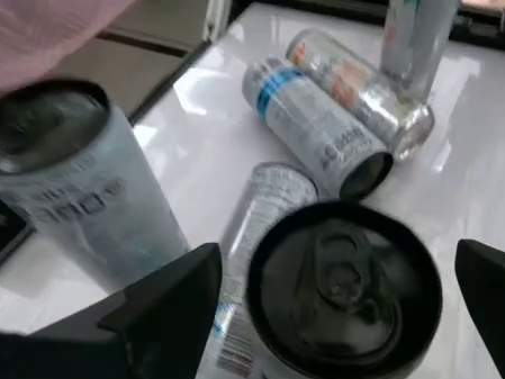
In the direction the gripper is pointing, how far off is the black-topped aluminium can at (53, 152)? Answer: 33 mm from the fingertips.
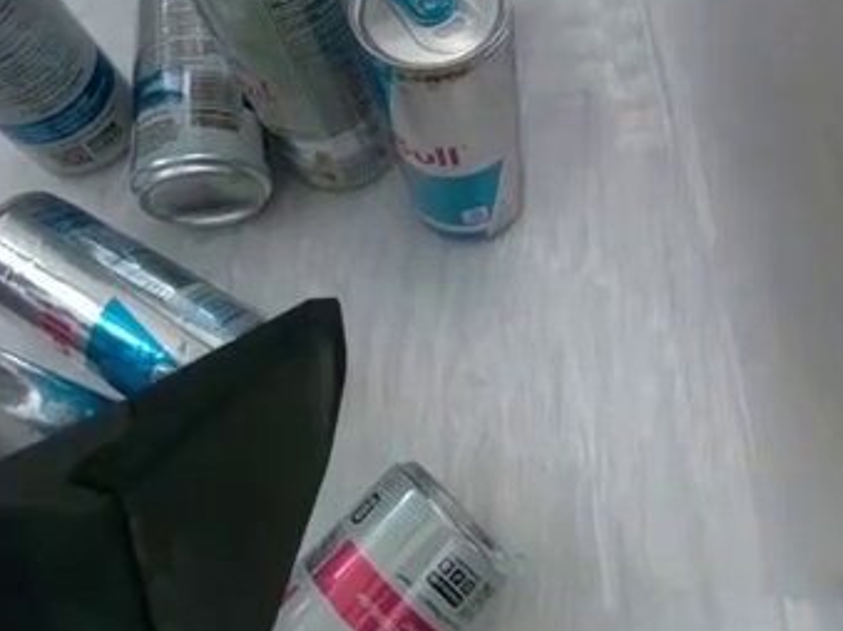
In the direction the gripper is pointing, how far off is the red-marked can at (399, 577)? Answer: 99 mm from the fingertips.
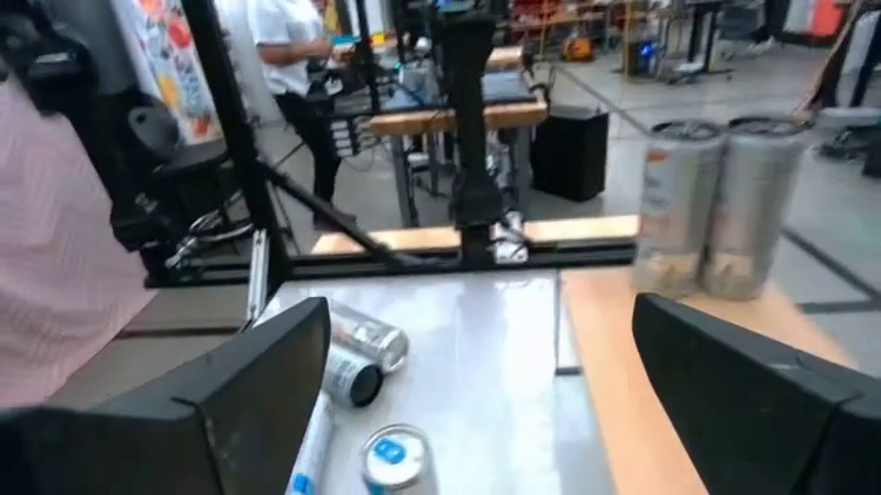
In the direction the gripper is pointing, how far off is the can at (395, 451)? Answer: 155 mm from the fingertips.
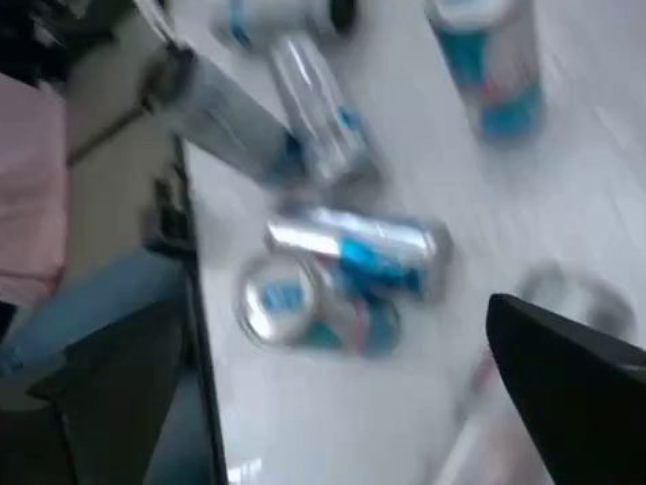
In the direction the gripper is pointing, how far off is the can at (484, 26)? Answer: 146 mm from the fingertips.
